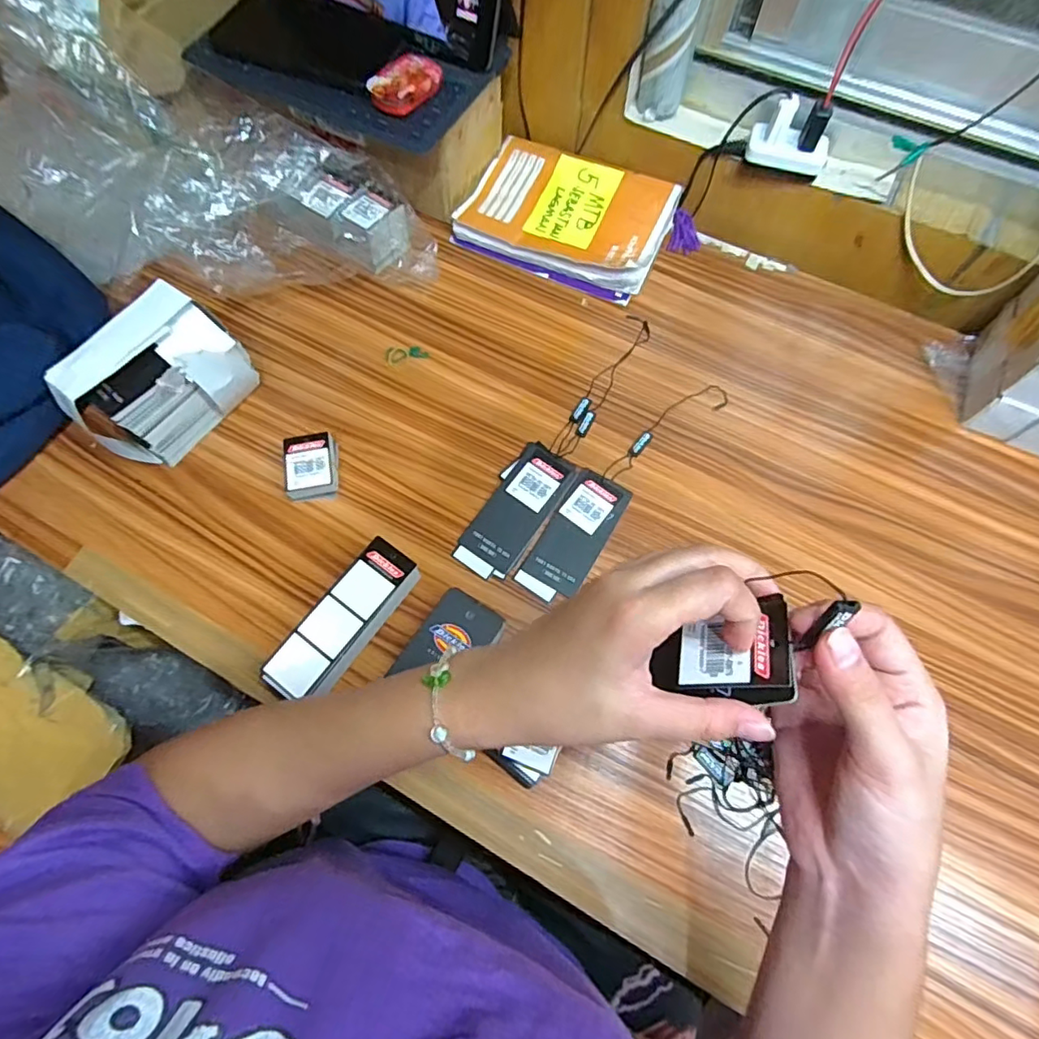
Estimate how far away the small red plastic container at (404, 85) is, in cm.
48.4
